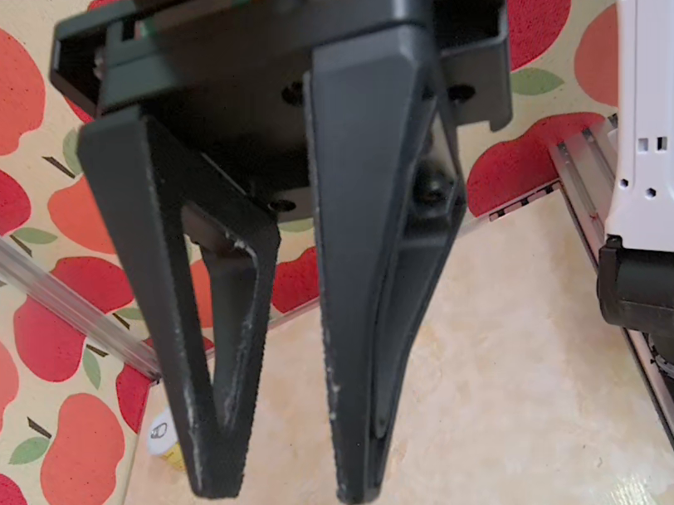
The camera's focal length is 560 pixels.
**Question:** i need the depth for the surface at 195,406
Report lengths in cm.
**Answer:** approximately 11 cm

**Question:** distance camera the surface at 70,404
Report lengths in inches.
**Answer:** approximately 33 in

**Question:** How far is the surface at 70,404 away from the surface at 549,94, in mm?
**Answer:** approximately 791 mm

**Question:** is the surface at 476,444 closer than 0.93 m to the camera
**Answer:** yes

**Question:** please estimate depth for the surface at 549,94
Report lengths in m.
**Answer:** approximately 0.70 m

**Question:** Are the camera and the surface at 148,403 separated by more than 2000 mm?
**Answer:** no

